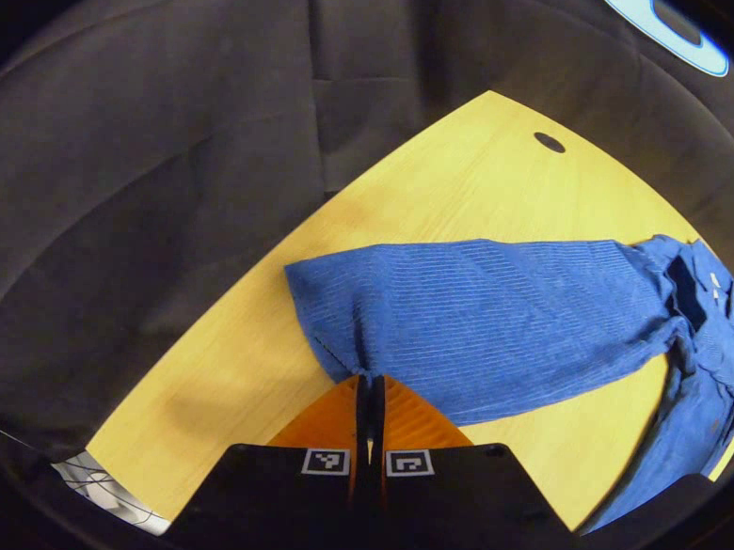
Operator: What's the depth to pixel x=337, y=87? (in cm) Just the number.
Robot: 50
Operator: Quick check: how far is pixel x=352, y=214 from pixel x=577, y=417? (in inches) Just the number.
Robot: 10
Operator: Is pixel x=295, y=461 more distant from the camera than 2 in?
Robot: yes
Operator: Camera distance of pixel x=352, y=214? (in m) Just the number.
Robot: 0.24
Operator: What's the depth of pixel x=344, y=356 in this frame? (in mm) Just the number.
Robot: 172
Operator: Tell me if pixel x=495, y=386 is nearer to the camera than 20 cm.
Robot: yes
